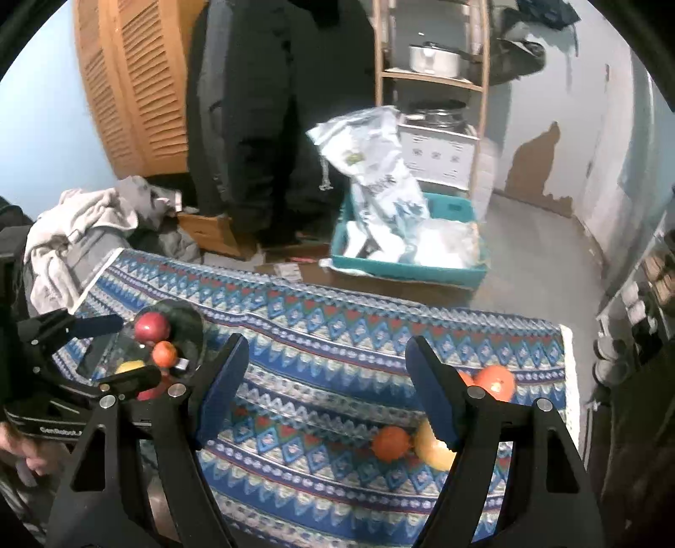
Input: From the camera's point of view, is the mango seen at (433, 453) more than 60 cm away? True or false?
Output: false
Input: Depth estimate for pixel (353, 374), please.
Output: about 36.6 cm
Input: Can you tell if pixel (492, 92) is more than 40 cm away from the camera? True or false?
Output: true
